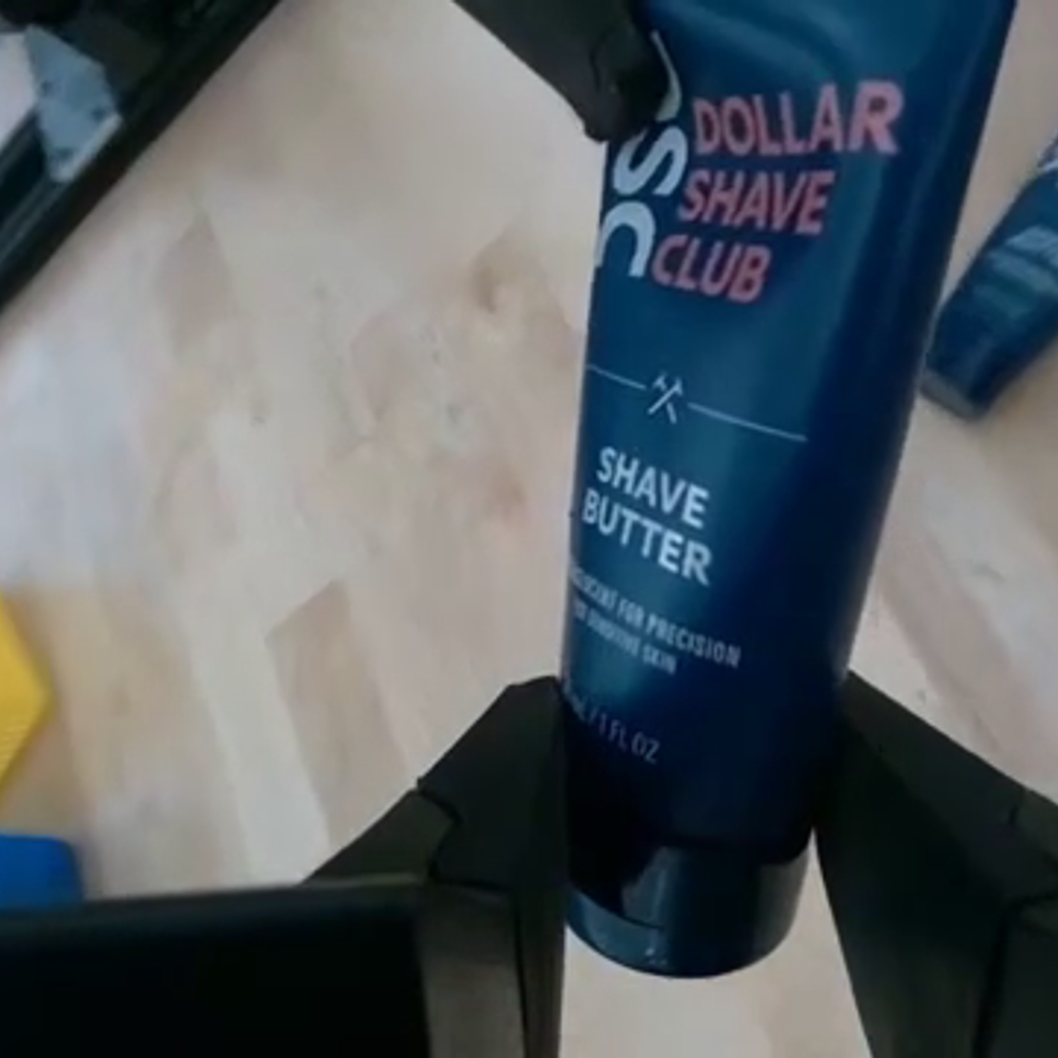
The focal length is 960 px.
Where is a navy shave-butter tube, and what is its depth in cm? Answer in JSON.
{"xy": [783, 192], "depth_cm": 7.6}
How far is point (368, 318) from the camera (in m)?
0.404
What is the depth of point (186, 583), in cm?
44.0
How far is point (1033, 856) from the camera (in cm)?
6.5
